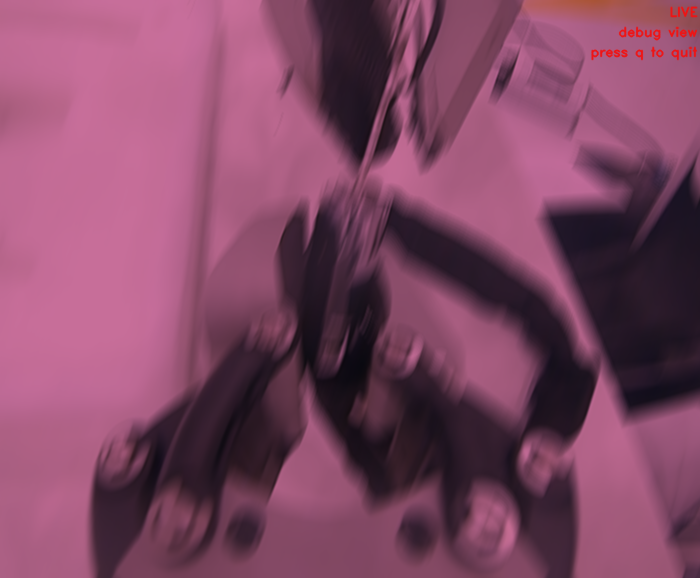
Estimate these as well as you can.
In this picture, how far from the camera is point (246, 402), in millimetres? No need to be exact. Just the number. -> 80
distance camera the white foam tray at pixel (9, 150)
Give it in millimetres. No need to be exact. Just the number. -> 192
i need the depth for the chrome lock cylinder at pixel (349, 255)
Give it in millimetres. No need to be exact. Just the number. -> 103
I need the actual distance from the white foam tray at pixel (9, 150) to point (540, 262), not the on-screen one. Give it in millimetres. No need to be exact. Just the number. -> 336
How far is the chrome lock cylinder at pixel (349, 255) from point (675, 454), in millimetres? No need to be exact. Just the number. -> 611
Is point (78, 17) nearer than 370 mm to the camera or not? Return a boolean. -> True
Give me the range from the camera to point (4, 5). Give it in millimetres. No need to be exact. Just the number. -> 222
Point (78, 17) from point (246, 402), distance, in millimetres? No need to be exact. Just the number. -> 298
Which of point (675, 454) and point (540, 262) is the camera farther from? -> point (675, 454)
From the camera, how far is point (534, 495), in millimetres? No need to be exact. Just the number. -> 69
